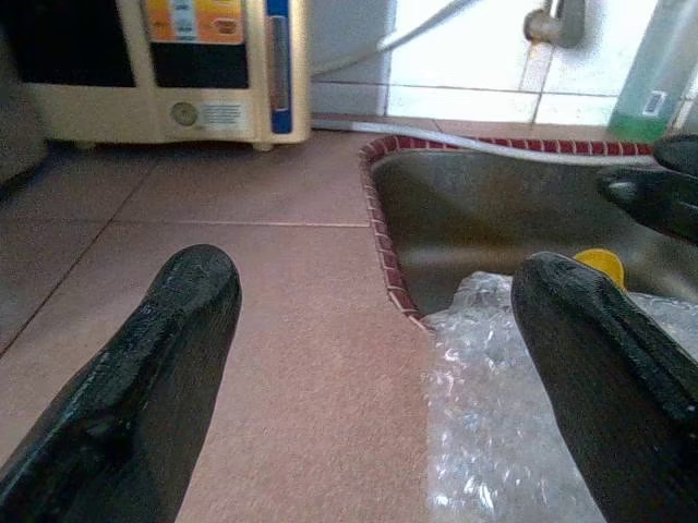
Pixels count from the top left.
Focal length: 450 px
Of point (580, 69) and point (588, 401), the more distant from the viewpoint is point (580, 69).
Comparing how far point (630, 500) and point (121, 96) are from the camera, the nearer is point (630, 500).
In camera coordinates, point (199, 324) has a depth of 0.076 m.
